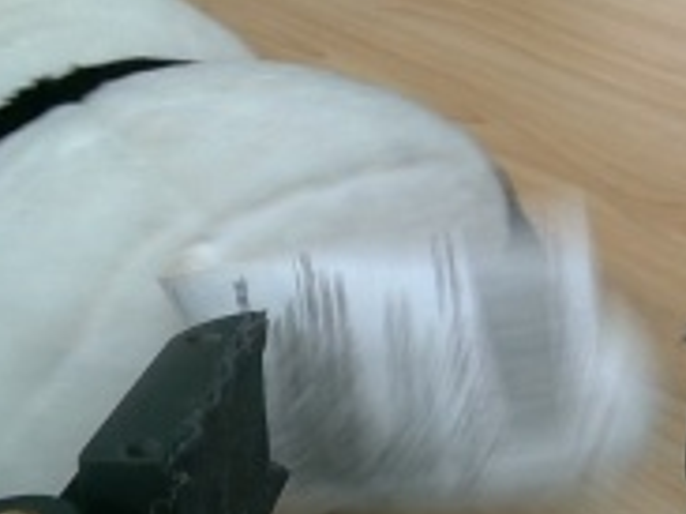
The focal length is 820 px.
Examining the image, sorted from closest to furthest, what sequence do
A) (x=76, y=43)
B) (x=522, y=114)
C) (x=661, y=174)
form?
1. (x=76, y=43)
2. (x=661, y=174)
3. (x=522, y=114)

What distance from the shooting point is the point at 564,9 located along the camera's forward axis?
39.0 cm

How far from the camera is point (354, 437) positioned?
0.143 meters

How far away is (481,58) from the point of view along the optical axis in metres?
0.375

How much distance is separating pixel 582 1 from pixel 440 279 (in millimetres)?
296

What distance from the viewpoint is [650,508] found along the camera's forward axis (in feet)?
0.681

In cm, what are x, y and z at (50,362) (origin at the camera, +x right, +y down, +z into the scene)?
(-5.1, 1.9, 14.7)

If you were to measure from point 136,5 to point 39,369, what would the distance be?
113mm

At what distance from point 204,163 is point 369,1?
0.299 m

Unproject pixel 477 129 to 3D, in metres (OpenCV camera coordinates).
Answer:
(0.056, -0.052, 0.338)

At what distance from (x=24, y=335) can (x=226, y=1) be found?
34.9cm

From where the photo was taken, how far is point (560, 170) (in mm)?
309

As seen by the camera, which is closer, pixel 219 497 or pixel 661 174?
pixel 219 497

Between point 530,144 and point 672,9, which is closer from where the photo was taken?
point 530,144

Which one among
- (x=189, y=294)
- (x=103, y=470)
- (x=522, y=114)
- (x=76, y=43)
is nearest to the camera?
(x=103, y=470)

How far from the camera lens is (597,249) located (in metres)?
0.277

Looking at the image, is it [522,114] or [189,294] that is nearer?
[189,294]

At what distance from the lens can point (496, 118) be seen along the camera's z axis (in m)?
0.341

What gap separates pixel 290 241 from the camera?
0.151m

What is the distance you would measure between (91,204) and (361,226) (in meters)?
0.049

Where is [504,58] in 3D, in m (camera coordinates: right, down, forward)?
(0.074, -0.089, 0.371)

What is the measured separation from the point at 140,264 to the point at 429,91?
239 millimetres

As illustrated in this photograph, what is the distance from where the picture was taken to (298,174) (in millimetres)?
157
